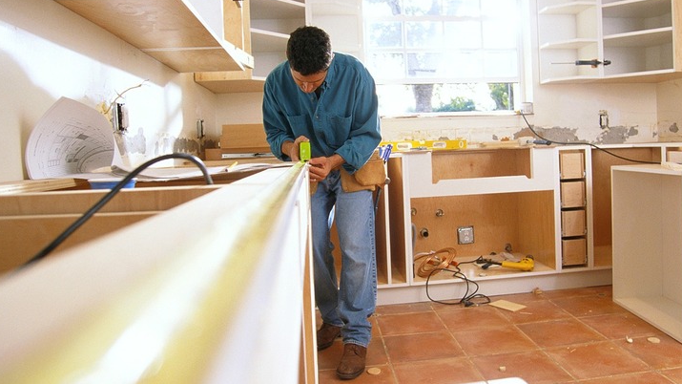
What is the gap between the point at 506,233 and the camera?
3.50 meters

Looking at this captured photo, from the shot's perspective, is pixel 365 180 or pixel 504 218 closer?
pixel 365 180

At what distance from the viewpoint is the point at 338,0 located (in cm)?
360

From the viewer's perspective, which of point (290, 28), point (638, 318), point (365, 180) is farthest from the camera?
point (290, 28)

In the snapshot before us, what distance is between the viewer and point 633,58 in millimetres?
3826

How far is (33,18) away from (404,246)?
2.01 m

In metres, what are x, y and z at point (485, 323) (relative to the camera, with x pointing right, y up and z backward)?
(0.68, -0.62, -2.43)

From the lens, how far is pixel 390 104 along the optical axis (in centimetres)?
377

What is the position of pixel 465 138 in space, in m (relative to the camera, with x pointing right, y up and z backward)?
(0.89, 0.38, -3.68)

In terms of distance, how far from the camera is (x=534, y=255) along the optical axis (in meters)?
3.22

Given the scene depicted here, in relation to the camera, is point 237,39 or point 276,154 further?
point 237,39

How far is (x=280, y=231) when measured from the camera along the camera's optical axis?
0.30m

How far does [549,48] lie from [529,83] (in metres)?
0.28

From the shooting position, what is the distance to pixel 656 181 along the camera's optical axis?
2.61m

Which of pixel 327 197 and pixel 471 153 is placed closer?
pixel 327 197

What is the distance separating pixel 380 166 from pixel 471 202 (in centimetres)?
160

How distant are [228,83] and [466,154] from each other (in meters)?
1.62

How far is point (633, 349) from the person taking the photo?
6.75 feet

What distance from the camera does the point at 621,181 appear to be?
2622 millimetres

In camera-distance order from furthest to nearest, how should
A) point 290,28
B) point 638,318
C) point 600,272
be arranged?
point 290,28
point 600,272
point 638,318

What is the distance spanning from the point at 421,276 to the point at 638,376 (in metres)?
1.26

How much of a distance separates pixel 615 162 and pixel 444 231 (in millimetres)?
1186

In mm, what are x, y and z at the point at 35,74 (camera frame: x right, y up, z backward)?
(-731, 280, -1216)
